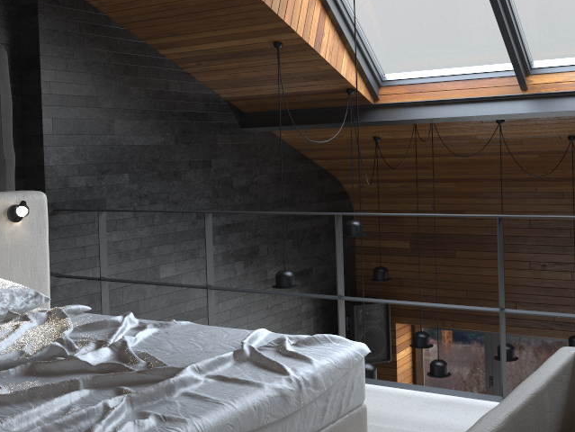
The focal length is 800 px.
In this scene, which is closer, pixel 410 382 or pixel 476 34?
pixel 476 34

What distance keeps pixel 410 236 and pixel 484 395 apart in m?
5.23

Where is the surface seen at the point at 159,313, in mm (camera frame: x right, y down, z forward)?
(-1062, 809, 6704)

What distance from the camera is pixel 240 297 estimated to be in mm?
7667

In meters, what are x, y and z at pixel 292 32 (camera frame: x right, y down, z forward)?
(0.04, -1.36, 5.87)

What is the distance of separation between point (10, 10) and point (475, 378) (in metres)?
6.60

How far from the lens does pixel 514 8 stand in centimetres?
585

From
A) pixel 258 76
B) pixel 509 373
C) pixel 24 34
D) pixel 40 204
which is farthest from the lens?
pixel 509 373

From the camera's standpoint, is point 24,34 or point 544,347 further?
point 544,347

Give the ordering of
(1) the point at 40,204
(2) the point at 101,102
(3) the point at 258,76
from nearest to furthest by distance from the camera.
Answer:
(1) the point at 40,204 < (2) the point at 101,102 < (3) the point at 258,76

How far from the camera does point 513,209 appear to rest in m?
8.52

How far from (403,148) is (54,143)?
358cm

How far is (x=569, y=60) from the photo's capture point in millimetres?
6115

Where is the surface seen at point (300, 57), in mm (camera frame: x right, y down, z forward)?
(100, -1256, 6253)

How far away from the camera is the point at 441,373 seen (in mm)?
6878

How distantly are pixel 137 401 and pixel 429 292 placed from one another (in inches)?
293

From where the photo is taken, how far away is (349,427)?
2.52 m

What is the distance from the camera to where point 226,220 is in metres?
7.46

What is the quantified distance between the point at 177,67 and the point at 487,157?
123 inches

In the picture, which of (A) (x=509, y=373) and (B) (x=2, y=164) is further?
(A) (x=509, y=373)

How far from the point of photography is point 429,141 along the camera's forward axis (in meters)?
7.58

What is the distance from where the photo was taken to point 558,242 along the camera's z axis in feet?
27.3

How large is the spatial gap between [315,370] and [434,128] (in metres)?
5.19
